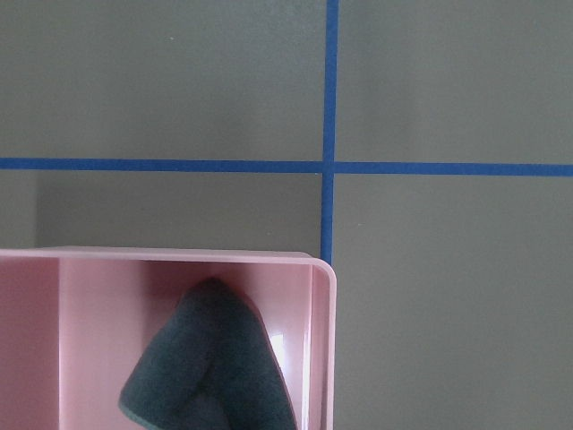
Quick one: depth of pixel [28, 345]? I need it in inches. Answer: Approx. 13.0 inches.
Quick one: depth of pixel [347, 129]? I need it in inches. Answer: Approx. 14.2 inches.
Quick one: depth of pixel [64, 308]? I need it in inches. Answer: Approx. 14.5 inches.
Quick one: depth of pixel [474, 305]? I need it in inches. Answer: Approx. 14.3 inches.
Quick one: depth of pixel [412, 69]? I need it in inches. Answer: Approx. 14.0 inches.
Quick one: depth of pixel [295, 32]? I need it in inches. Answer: Approx. 14.1 inches.
